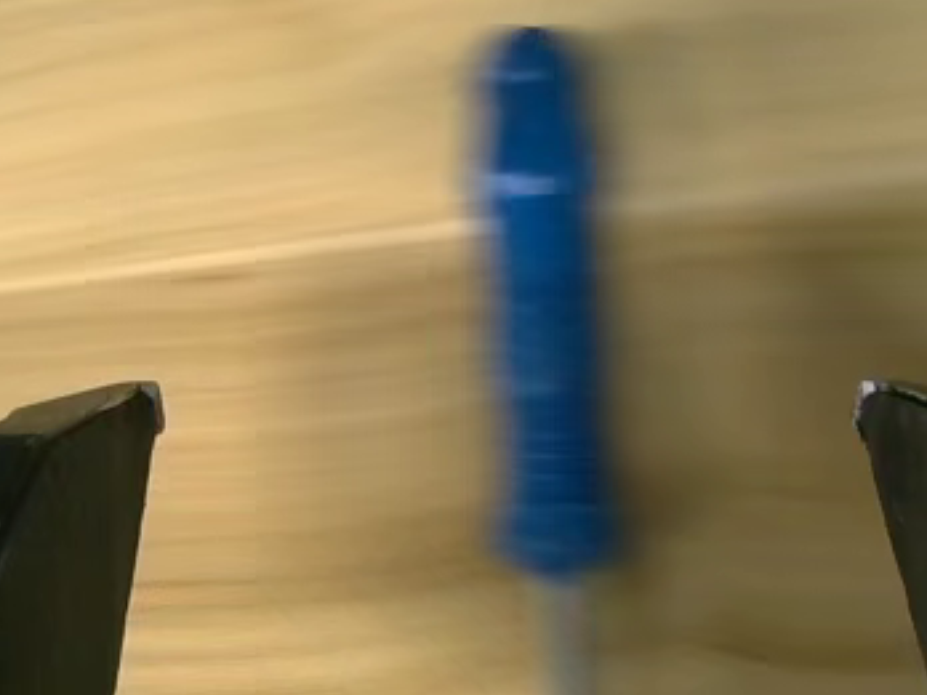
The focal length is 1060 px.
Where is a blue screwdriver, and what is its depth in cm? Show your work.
Pixel: (536, 169)
Edges: (510, 458), (603, 453)
Apparent size = √((603 − 510)² + (458 − 453)²) = 93 px
Real size ≈ 1.3 cm
Depth = focal length × real size ÷ apparent size = 1060 × 1.3 ÷ 93 = 14.8 cm
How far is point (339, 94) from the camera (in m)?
0.19
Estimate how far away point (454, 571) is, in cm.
15.5
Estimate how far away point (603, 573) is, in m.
0.15
